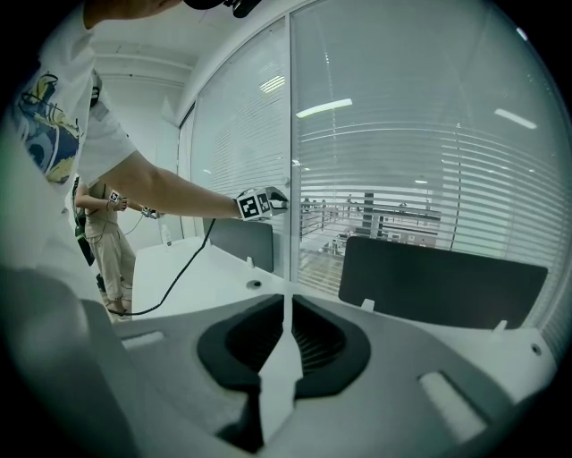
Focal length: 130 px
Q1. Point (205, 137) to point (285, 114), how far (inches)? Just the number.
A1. 35.4

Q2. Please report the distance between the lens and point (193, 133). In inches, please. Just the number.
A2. 44.0

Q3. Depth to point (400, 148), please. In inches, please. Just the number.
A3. 10.8

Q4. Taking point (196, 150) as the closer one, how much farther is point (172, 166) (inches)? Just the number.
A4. 24.5

